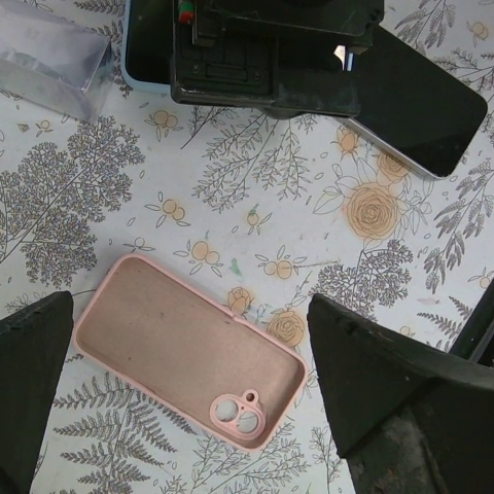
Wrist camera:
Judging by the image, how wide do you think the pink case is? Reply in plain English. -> The pink case: about 8 cm.
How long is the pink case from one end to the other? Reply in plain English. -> I'd say 15 cm.
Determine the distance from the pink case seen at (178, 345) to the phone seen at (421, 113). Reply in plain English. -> I'd say 24 cm.
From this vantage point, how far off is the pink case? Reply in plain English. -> That's 27 cm.
